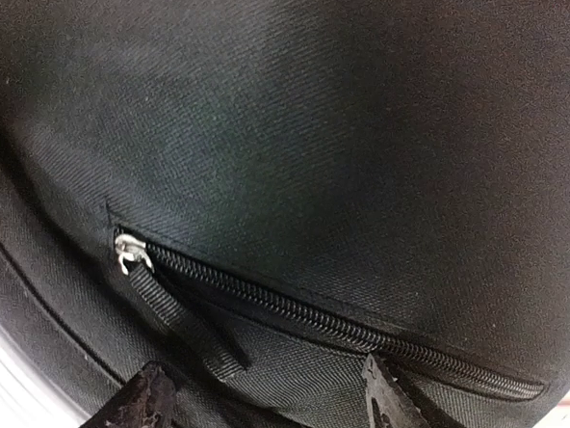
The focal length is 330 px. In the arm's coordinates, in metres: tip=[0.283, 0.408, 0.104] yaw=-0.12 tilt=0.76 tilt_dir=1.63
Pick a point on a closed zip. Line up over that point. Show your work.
Closed zip: pixel (330, 321)
Where the gripper would land: (284, 381)
Gap right in the image ≈ 0.016 m
Gap up in the image ≈ 0.020 m
Image right, in the arm's axes = (cos(yaw), sin(yaw)) = (cos(-0.12), sin(-0.12)) = (0.993, -0.120)
Image up, in the arm's axes = (-sin(yaw), cos(yaw)) = (0.120, 0.993)
Move = gap right × image right + gap up × image up = 0.016 × (0.993, -0.120) + 0.020 × (0.120, 0.993) = (0.018, 0.018) m
New position = tip + move = (0.283, 0.408) + (0.018, 0.018) = (0.301, 0.426) m
Distance to move = √(0.018² + 0.018²) = 0.025 m
Lined up before moving (within 0.02 m)? 0.025 ≥ 0.02, so no
